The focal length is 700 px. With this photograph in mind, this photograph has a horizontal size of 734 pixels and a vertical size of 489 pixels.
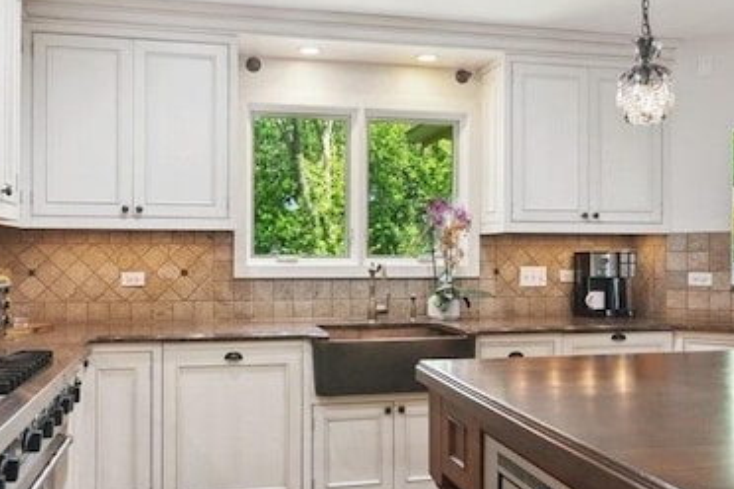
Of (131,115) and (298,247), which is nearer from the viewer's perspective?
(131,115)

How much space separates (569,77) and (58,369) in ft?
9.83

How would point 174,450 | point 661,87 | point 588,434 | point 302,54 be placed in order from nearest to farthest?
point 588,434 < point 661,87 < point 174,450 < point 302,54

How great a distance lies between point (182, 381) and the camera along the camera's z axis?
3.00m

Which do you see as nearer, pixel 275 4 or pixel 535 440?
pixel 535 440

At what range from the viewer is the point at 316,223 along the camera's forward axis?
393 cm

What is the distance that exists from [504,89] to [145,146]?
188 centimetres

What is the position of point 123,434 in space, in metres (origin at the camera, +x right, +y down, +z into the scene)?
(-1.05, 0.82, 2.95)

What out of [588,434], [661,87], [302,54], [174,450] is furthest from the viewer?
[302,54]

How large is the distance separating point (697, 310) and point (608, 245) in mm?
616

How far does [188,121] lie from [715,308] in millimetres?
3035

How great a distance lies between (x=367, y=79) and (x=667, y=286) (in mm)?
2075

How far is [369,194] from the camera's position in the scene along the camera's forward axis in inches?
158

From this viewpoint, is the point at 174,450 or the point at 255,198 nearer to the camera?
the point at 174,450

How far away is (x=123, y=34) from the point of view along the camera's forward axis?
331cm

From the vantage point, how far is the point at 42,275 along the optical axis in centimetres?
341

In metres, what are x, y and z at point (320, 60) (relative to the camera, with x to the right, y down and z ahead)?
(-0.26, -1.01, 3.88)

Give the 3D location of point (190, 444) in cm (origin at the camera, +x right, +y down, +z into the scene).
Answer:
(-78, 88, 302)

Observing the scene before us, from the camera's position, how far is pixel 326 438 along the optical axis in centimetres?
316

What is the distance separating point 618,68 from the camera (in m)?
3.95

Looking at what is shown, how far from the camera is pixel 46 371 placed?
2.05 m

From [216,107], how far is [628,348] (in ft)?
7.78

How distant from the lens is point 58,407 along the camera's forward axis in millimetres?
2052
